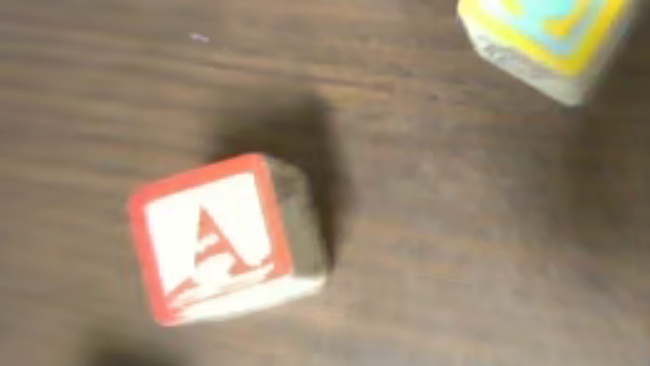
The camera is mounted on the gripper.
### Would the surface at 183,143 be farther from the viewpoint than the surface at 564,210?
yep

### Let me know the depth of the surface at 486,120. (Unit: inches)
7.7 in

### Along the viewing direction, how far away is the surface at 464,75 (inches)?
7.8 in

